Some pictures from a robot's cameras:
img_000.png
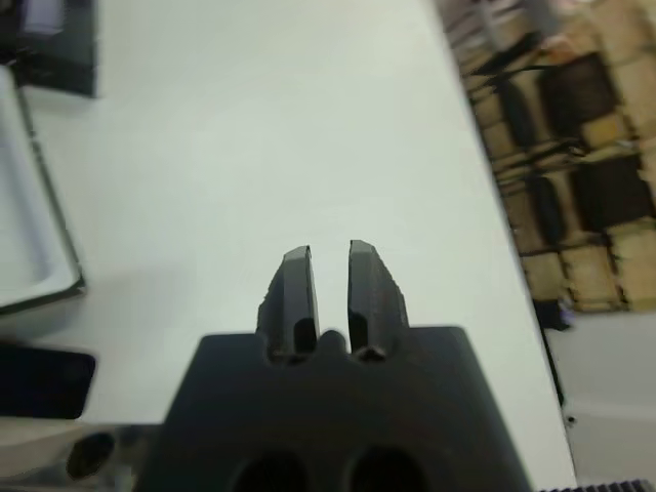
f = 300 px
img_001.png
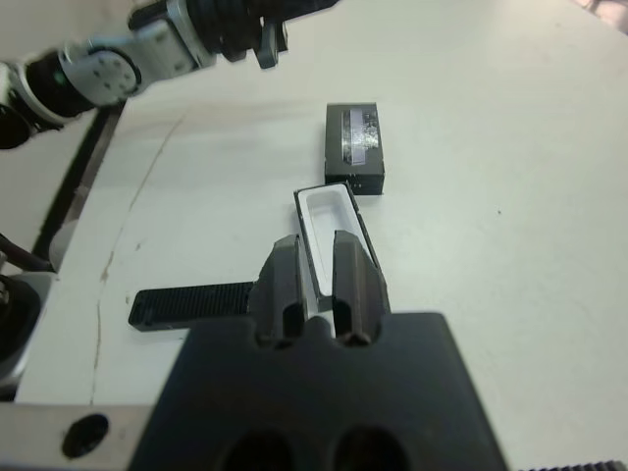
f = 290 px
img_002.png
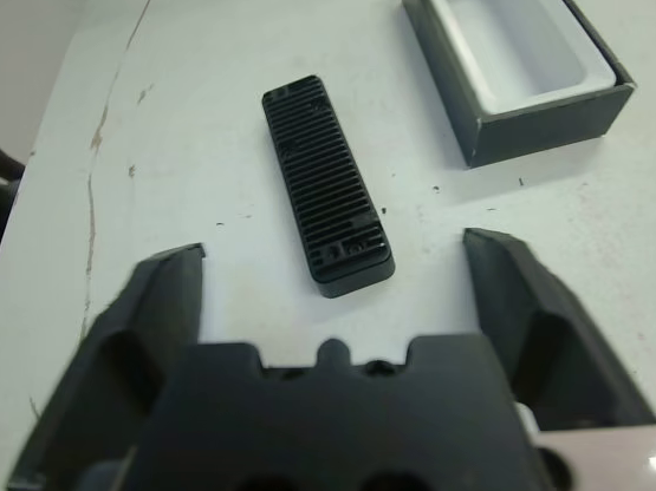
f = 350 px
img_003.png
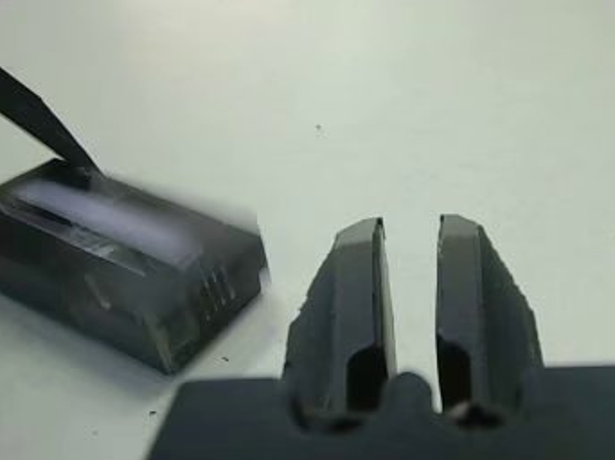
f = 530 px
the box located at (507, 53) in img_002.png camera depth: 14 centimetres.
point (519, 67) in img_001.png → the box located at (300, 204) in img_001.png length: 40 centimetres.
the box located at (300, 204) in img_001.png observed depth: 24 centimetres.
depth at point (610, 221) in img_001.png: 25 centimetres.
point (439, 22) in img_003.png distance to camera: 46 centimetres.
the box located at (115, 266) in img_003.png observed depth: 20 centimetres.
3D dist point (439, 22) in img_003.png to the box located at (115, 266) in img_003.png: 37 centimetres.
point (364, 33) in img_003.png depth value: 45 centimetres.
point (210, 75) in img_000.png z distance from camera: 21 centimetres.
